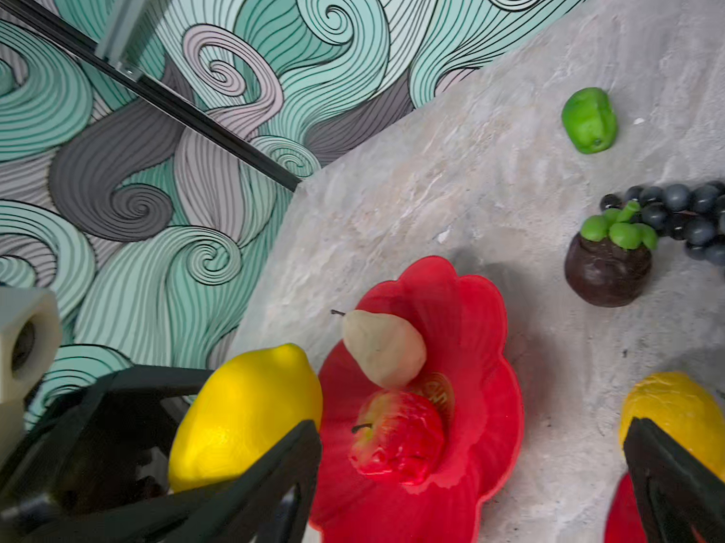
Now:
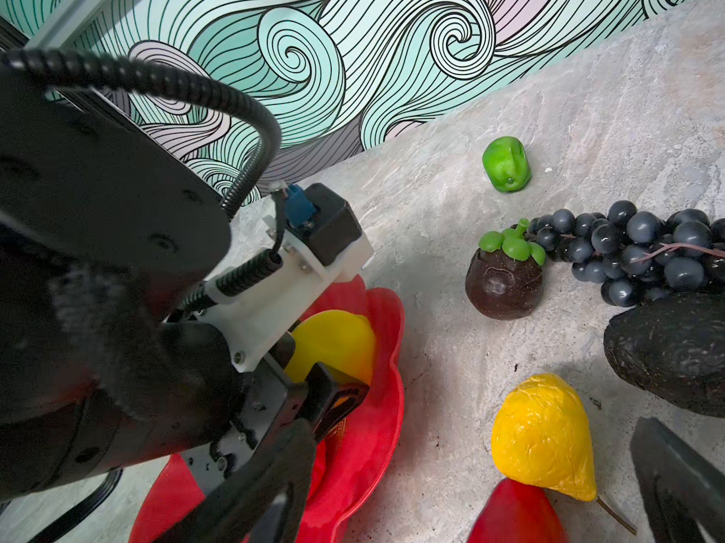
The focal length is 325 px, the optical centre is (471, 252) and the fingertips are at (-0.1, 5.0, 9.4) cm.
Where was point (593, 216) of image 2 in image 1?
[715, 189]
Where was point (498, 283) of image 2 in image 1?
[607, 273]
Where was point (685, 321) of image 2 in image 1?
out of view
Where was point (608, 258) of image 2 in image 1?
out of view
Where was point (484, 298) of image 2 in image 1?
[589, 287]
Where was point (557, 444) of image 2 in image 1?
[700, 454]
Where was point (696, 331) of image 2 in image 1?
out of view
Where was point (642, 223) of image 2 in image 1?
out of view
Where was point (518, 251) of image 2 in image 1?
[628, 240]
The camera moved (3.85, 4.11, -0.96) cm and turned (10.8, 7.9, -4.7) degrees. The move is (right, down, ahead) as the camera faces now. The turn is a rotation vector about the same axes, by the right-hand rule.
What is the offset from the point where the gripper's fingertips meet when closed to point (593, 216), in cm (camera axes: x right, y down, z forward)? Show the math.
Same point in image 1: (715, 189)
Lens distortion: small
Without the rotation = (715, 189) rotated by (-10.8, -7.9, 4.7) degrees = (650, 270)
Disparity in x = 650 - 593 = 57 px
Pixels from centre = 650 - 471 = 179 px
Depth = (focal length × move right - pixels from centre × move ahead) / disparity = (325 × 3.85 - 179 × (-0.96)) / 57 = (1251.25 - (-171.84)) / 57 = 1423.09 / 57 = 25.0 cm
Right of the camera ≈ 9.3 cm
Down from the camera ≈ -2.5 cm
Offset = (right, down, depth) - fingertips = (9.3, -2.5, 25.0) - (-0.1, 5.0, 9.4) = (9.4, -7.5, 15.6) cm
Between the fingers? no
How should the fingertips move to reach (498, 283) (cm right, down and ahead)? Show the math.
Same point in image 1: (607, 273)
Lens distortion: small
Without the rotation = (607, 273) rotated by (-10.8, -7.9, 4.7) degrees = (556, 343)
Disparity in y = 343 - 283 = 60 px
Pixels from centre = 343 - 252 = 91 px
Depth = (focal length × move down - pixels from centre × move ahead) / disparity = (325 × 4.11 - 91 × (-0.96)) / 60 = (1335.75 - (-87.36)) / 60 = 1423.11 / 60 = 23.7 cm
Right of the camera ≈ 2.0 cm
Down from the camera ≈ 2.1 cm
Offset = (right, down, depth) - fingertips = (2.0, 2.1, 23.7) - (-0.1, 5.0, 9.4) = (2.1, -2.9, 14.3) cm
Between the fingers? no
